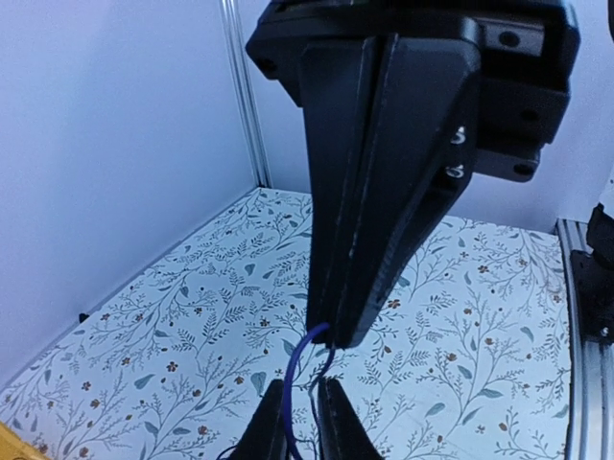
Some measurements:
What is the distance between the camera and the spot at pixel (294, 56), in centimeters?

Depth: 9.1 cm.

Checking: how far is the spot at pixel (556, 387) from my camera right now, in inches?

10.4 in, roughly.

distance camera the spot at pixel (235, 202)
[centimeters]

Around 77.7 cm.

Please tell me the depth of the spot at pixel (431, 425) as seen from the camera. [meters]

0.275 m from the camera.

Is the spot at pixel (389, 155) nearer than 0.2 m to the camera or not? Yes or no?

Yes

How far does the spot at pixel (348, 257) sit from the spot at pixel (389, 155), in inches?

roughly 1.0 in

